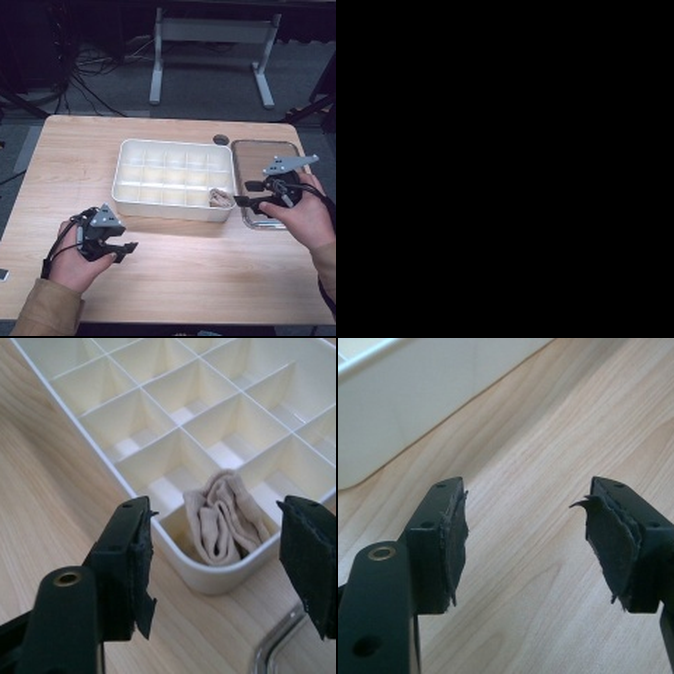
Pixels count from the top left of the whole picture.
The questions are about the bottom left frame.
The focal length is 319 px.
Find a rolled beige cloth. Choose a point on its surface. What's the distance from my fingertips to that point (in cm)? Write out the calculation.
Where the fingertips would meet: at (214, 516), depth ~ 11.2 cm
Rolled beige cloth: at (224, 516), depth ~ 20.3 cm
Forward = object depth - fingertip depth = 20.3 - 11.2 = 9.1 cm
Right of the fingertips ~ 1.3 cm
Down from the fingertips ~ 0.5 cm
Straight-line distance = sqrt(forward**2 + right**2 + down**2) = sqrt(9.1**2 + 1.3**2 + 0.5**2) = 9.2 cm
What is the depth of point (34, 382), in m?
0.347
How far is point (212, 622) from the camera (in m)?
0.218
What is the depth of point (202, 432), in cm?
26.9
